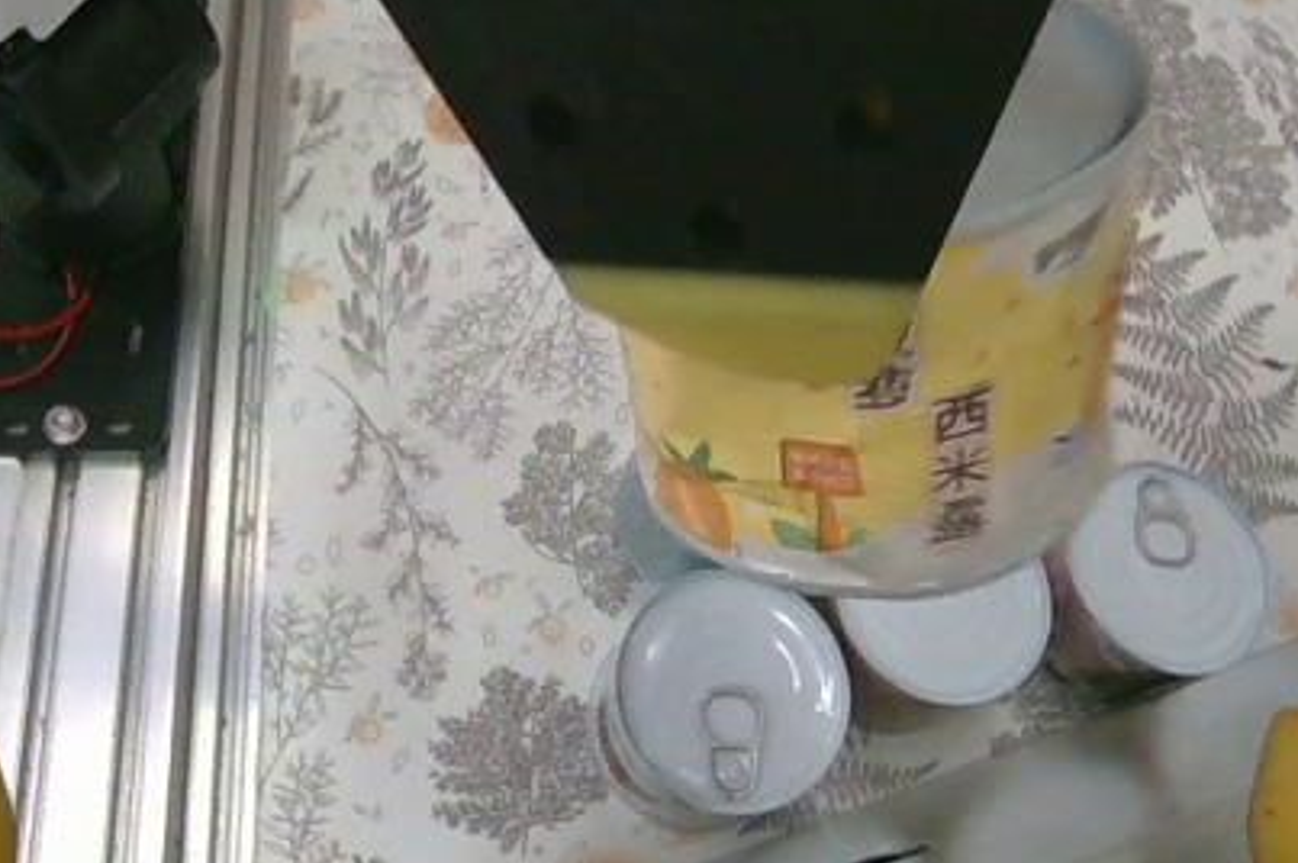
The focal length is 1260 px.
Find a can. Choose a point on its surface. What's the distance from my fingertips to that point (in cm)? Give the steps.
Where the fingertips would meet: pixel (634, 777), depth ~ 9.3 cm
Can: pixel (719, 693), depth ~ 39.1 cm
Ahead = object depth - fingertip depth = 39.1 - 9.3 = 29.8 cm
Right of the fingertips ~ 3.0 cm
Down from the fingertips ~ 8.7 cm
Straight-line distance = sqrt(ahead**2 + right**2 + down**2) = sqrt(29.8**2 + 3.0**2 + 8.7**2) = 31.2 cm
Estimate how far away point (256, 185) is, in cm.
51.4
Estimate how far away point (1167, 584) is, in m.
0.429
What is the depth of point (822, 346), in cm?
11.9
